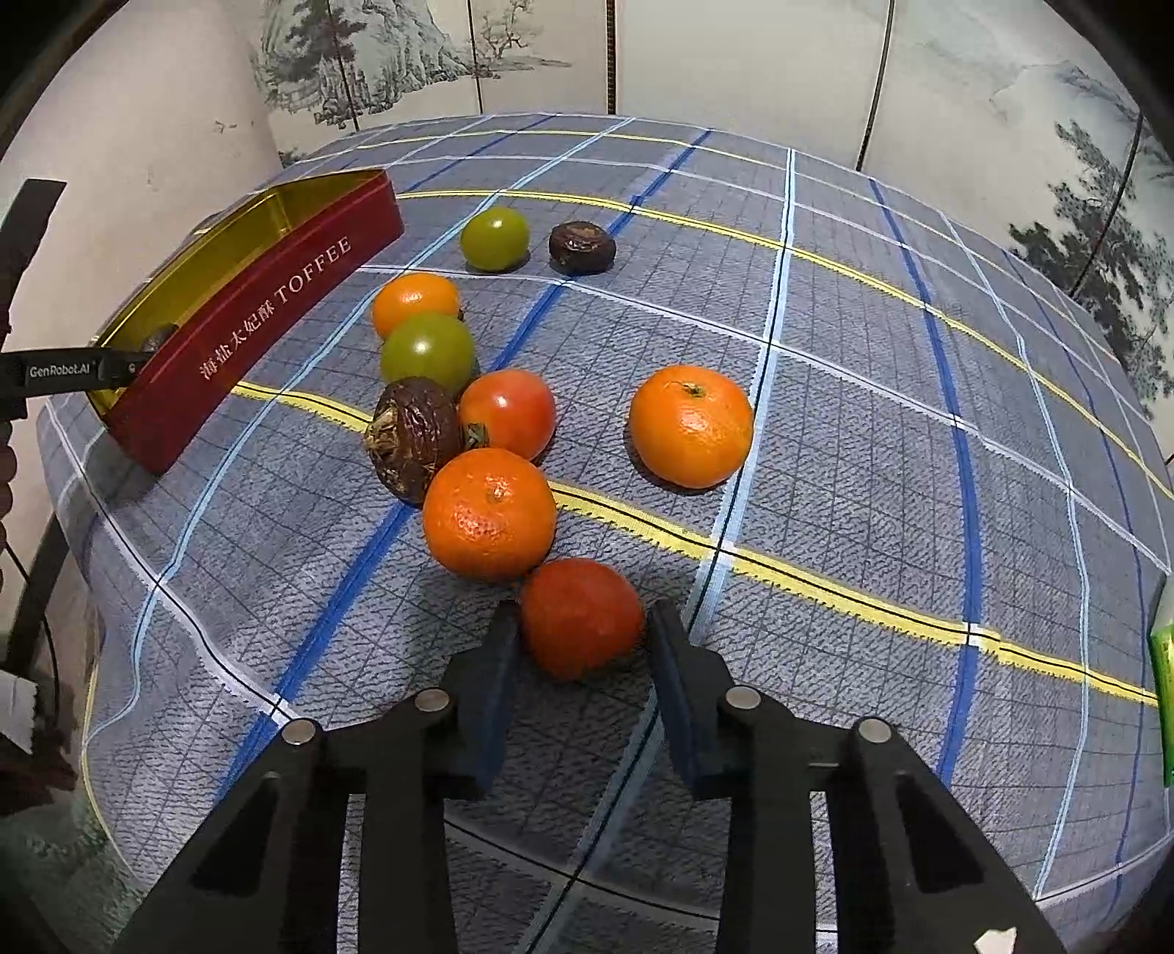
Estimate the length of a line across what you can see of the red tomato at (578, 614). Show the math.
True size ≈ 3.0 cm
Edges: (552, 560), (604, 667)
Apparent size = √((604 - 552)² + (667 - 560)²) = 119 px
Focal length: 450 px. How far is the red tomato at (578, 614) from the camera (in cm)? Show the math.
Distance = focal length · true size / apparent size = 450 · 3.0 / 119 = 11.3 cm
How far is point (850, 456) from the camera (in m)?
0.15
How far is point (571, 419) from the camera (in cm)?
16.4
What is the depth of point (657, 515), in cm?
14.4
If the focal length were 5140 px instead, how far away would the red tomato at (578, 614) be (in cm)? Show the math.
Distance = focal length · true size / apparent size = 5140 · 3.0 / 119 = 129.6 cm
